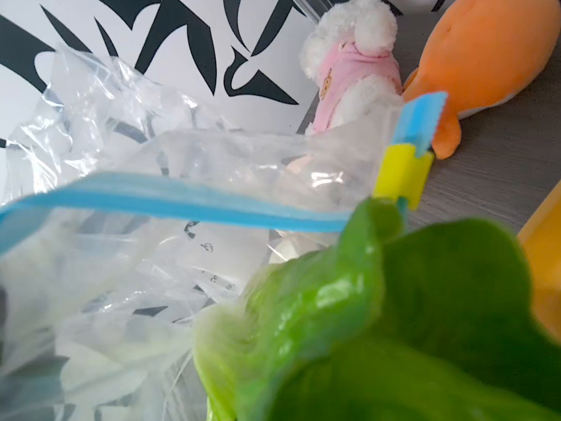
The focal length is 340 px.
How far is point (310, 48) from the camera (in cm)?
49.7
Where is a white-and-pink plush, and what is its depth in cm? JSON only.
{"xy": [345, 55], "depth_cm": 44.2}
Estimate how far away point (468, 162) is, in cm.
37.5
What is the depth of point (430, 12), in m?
0.492
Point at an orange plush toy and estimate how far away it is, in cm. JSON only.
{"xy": [495, 34], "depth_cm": 29.9}
